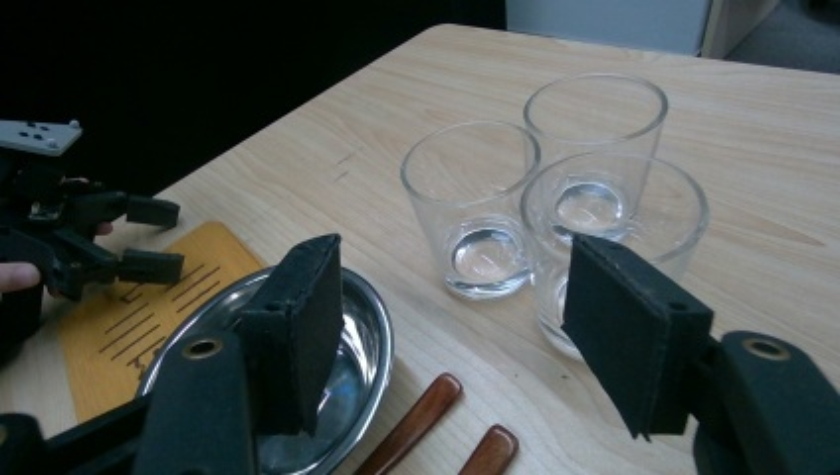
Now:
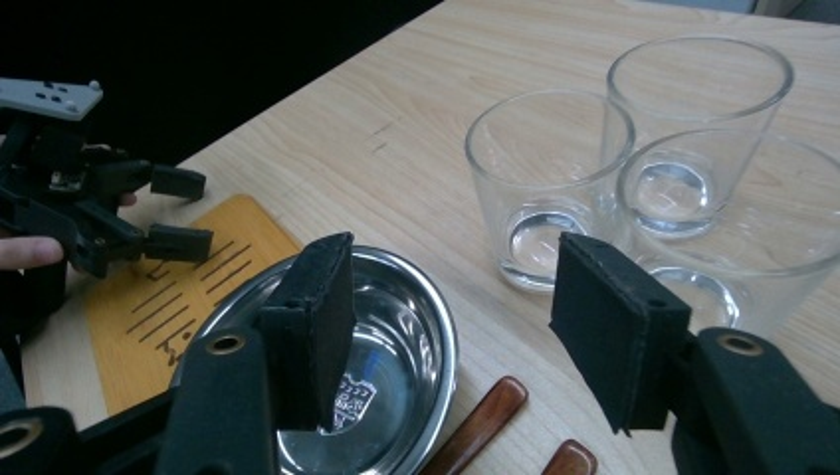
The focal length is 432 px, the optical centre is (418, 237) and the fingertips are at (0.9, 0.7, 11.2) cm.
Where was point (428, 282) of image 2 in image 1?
[374, 293]
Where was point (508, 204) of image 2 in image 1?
[449, 223]
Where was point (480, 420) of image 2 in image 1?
[420, 412]
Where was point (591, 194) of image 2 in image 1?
[518, 211]
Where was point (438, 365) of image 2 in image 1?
[376, 366]
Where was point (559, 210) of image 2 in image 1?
[495, 226]
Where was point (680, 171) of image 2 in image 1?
[600, 189]
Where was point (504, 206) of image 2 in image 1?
[444, 225]
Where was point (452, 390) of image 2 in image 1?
[385, 387]
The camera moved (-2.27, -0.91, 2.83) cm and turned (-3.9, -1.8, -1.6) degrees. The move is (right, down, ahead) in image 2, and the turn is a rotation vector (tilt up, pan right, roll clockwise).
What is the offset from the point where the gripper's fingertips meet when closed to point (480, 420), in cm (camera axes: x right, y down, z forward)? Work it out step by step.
In image 1: (420, 412)
Lens distortion: small
Corrected for the turn = (420, 412) rotated by (3.9, 1.8, 1.6) degrees = (429, 379)
Parallax in x = 429 - 480 = -51 px
Pixels from centre = 429 - 418 = 11 px
Depth = (focal length * move right - pixels from centre * move ahead) / parallax = (432 * (-2.27) - 11 * 2.83) / (-51) = (-980.64 - 31.13) / (-51) = -1011.77 / (-51) = 19.8 cm
Right of the camera = (x - centre x) * depth / focal length = (480 - 418) * 19.8 / 432 = 2.8 cm
Down from the camera = (y - centre y) * depth / focal length = (420 - 237) * 19.8 / 432 = 8.4 cm
From the fingertips = (right, down, depth) - fingertips = (2.8, 8.4, 19.8) - (0.9, 0.7, 11.2) = (1.9, 7.7, 8.6) cm
Would the fingertips close on that exact spot? no
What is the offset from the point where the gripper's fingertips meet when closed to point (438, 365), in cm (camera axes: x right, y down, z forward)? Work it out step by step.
In image 1: (376, 366)
Lens distortion: small
Corrected for the turn = (376, 366) rotated by (3.9, 1.8, 1.6) degrees = (387, 333)
Parallax in x = 387 - 438 = -51 px
Pixels from centre = 387 - 418 = -31 px
Depth = (focal length * move right - pixels from centre * move ahead) / parallax = (432 * (-2.27) - (-31) * 2.83) / (-51) = (-980.64 - (-87.73)) / (-51) = -892.91 / (-51) = 17.5 cm
Right of the camera = (x - centre x) * depth / focal length = (438 - 418) * 17.5 / 432 = 0.8 cm
Down from the camera = (y - centre y) * depth / focal length = (365 - 237) * 17.5 / 432 = 5.2 cm
From the fingertips = (right, down, depth) - fingertips = (0.8, 5.2, 17.5) - (0.9, 0.7, 11.2) = (-0.1, 4.5, 6.3) cm
Would the fingertips close on that exact spot? no
